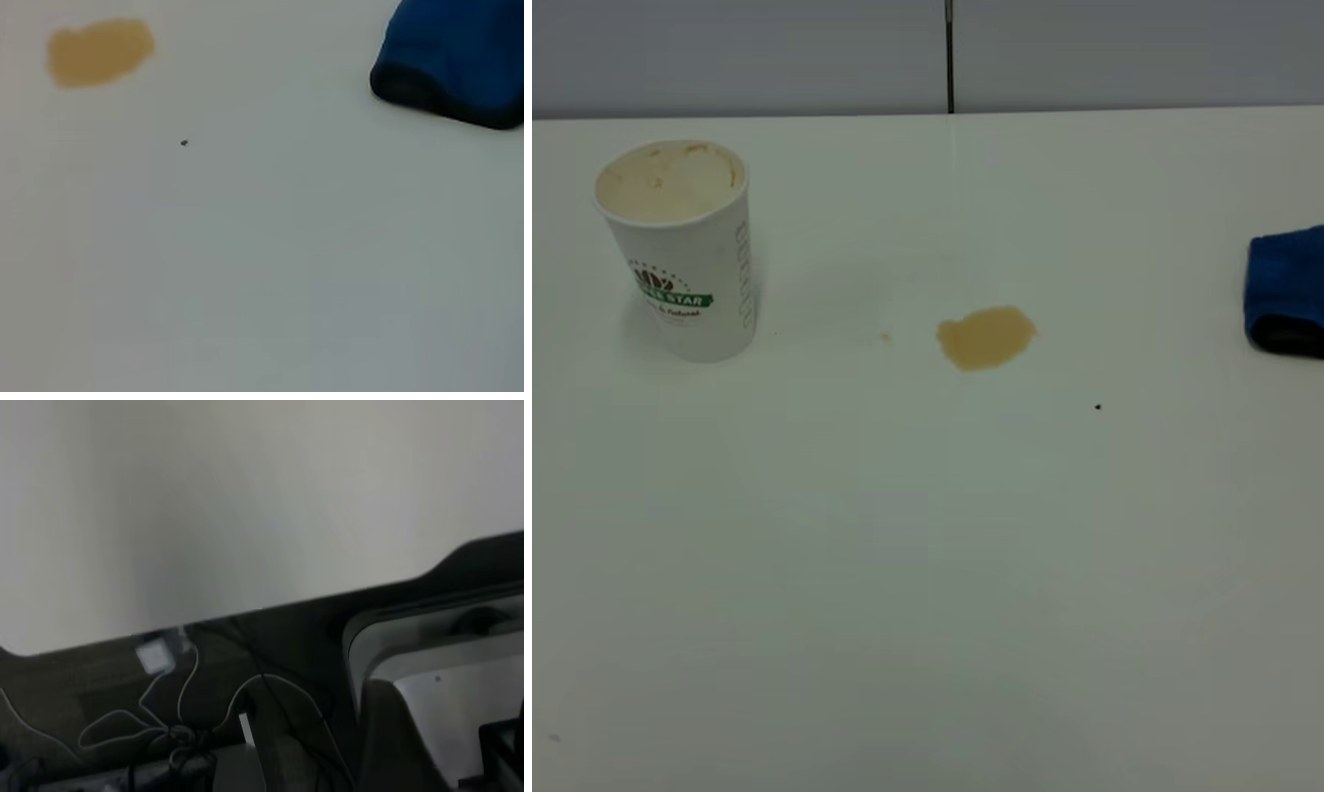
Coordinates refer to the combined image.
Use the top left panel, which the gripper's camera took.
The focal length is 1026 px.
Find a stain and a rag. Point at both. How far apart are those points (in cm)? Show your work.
Stain: at (102, 52), depth ~ 63.8 cm
Rag: at (479, 66), depth ~ 61.7 cm
Offset across the image ~ 23.1 cm
Depth offset = 63.8 - 61.7 = 2.1 cm
Distance = sqrt(offset across the image**2 + depth offset**2) = sqrt(23.1**2 + 2.1**2) = 23.2 cm
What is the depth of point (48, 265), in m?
0.553
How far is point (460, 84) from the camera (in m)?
0.610
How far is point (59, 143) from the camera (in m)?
0.599
